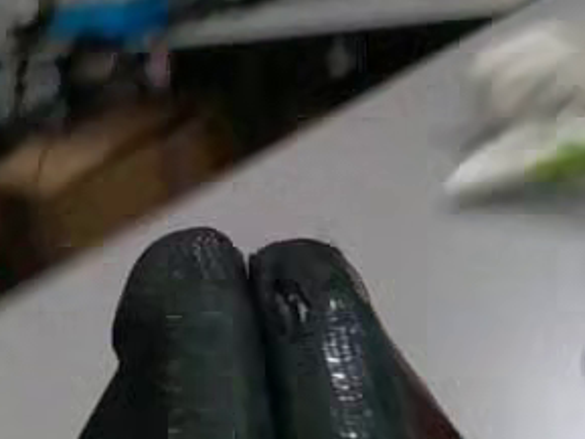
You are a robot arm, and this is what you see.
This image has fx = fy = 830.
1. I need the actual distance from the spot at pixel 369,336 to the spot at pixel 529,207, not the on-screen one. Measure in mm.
497 millimetres.
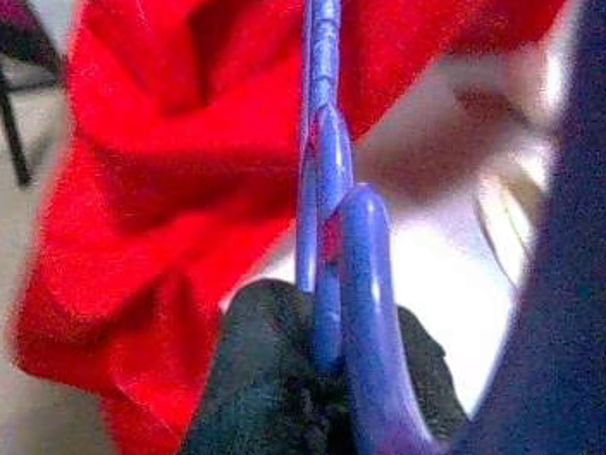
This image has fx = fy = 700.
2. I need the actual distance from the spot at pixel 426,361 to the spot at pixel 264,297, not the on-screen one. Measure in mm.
21 millimetres.
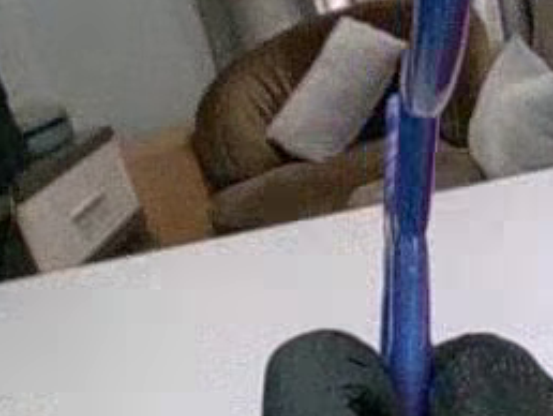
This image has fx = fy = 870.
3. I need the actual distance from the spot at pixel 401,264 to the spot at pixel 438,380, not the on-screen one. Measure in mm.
17 millimetres.
